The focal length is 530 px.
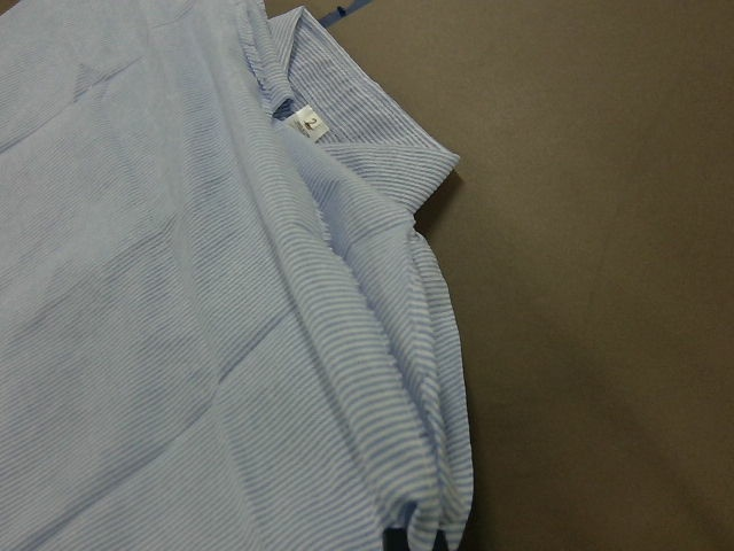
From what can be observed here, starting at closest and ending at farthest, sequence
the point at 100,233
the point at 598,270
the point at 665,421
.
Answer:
1. the point at 665,421
2. the point at 598,270
3. the point at 100,233

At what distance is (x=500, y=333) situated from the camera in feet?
0.756

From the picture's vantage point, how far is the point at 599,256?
23.1 cm

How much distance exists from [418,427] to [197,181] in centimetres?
18.6

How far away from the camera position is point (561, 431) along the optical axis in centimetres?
20.9

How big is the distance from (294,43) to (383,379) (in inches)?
9.20

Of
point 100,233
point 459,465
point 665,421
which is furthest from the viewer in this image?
point 100,233

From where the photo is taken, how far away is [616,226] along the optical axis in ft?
0.768

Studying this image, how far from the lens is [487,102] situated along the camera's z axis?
0.277 meters

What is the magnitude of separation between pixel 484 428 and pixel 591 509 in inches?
1.86

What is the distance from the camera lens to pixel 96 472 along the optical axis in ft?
0.778

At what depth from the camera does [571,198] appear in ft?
0.803

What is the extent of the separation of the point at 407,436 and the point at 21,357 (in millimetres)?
228

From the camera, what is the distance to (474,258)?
0.811 feet

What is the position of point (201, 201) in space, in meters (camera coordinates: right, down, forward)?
(-0.087, -0.038, 0.278)

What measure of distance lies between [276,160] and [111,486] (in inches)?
6.45

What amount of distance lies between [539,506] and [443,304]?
85mm

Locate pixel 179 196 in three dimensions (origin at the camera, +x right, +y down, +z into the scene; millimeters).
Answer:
(-103, -42, 288)

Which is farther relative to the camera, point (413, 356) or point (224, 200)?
point (224, 200)

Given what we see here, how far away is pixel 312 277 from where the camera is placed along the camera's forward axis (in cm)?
20.6

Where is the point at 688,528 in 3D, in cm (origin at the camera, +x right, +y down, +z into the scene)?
(11.3, 9.0, 18.6)

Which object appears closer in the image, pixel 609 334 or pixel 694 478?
pixel 694 478

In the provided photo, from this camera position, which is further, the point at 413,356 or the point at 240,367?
the point at 240,367
